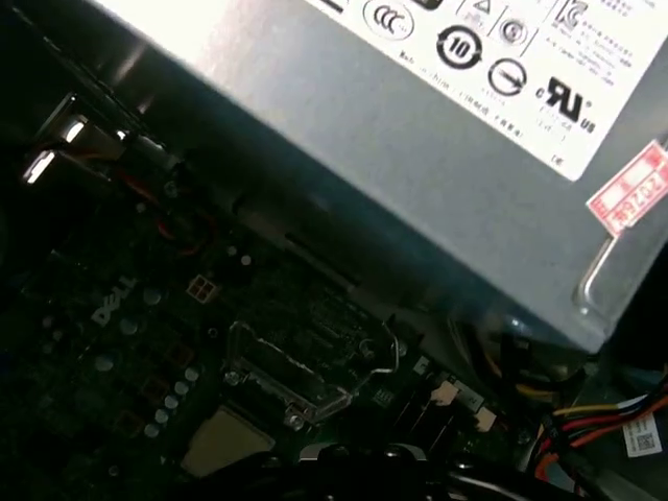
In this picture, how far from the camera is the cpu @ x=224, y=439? Looks like 7.3 in.
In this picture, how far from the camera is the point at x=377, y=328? Looks like 7.9 in.
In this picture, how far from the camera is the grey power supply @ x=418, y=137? Looks like 2.3 in.
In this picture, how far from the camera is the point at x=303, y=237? Looks like 7.4 in.
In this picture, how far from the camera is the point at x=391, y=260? Looks like 3.7 in.
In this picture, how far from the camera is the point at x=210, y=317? Looks like 7.7 in.
